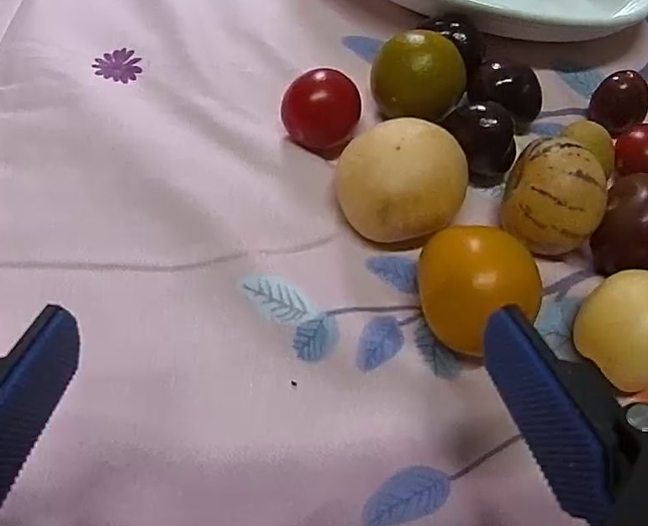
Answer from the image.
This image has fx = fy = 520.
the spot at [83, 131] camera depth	19.6 cm.
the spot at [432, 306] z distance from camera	14.8 cm.
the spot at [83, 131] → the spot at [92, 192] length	3.4 cm.
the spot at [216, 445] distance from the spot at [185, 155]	11.1 cm.
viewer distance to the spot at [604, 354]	14.0 cm.
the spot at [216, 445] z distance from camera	14.0 cm.
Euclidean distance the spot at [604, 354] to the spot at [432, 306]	5.7 cm.
